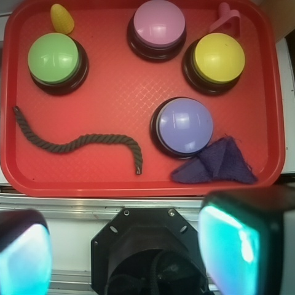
is the tray @ (x=120, y=92) further away than 200 millimetres from cam
Answer: yes
How far back from the lens is the green button @ (x=53, y=58)?
Answer: ~264 millimetres
If I'm looking through this camera, how far away is pixel (x=77, y=285)?
Answer: ~274 millimetres
what is distance of pixel (x=21, y=86) to the camera
Answer: ~289 millimetres
Pixel (x=243, y=11) closer than 210 millimetres to the lens?
Answer: no
Say whether pixel (x=198, y=175) is located less than 500 millimetres from the camera that shot this.
Answer: yes
Estimate depth: pixel (x=74, y=162).
Answer: ~290 millimetres
How far away does pixel (x=163, y=209) sit from the point where this was shot?
Answer: ~285 millimetres
